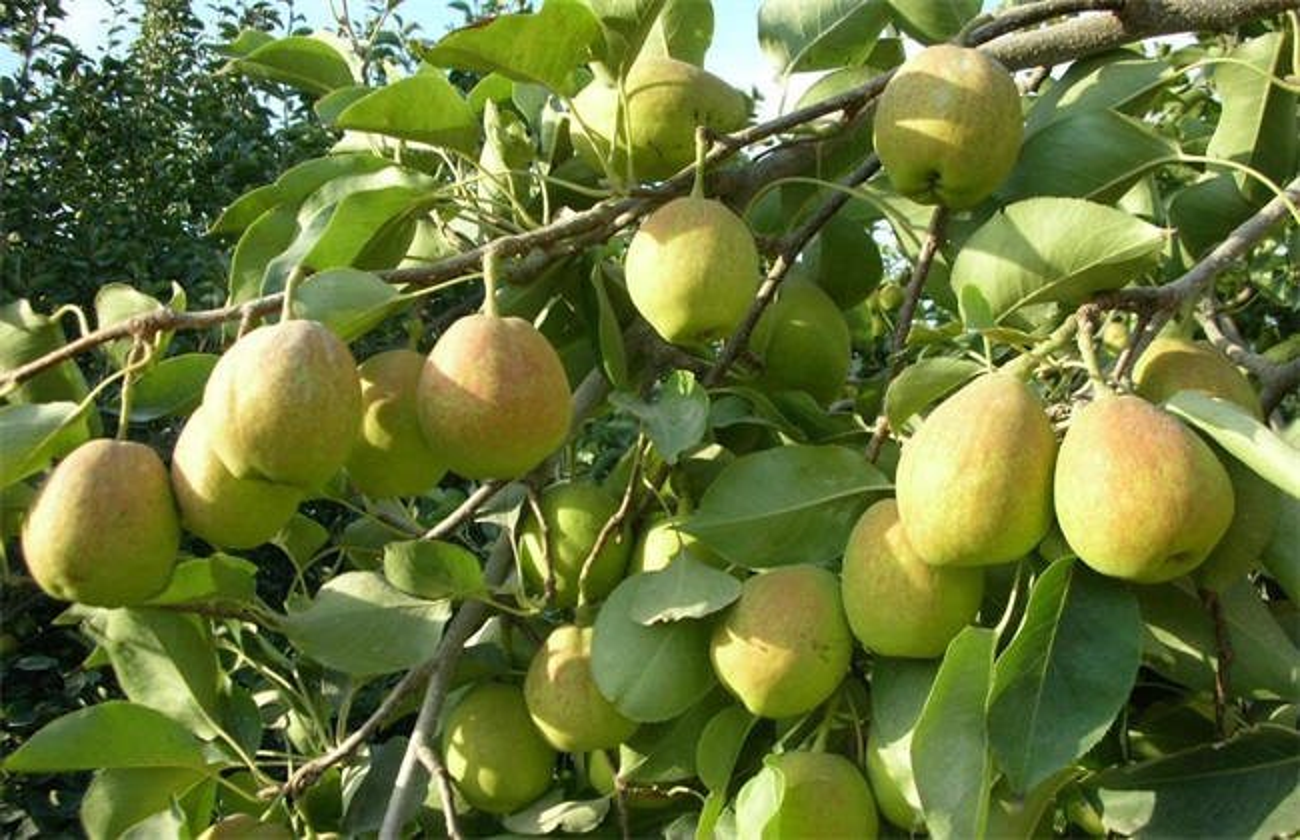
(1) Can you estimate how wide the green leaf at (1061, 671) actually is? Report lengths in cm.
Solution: 4.9 cm
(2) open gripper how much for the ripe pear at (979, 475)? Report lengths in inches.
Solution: 2.3 in
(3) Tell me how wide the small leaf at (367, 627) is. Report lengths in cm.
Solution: 4.7 cm
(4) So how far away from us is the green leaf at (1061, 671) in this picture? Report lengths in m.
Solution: 0.722 m
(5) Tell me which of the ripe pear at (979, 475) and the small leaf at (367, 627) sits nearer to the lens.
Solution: The ripe pear
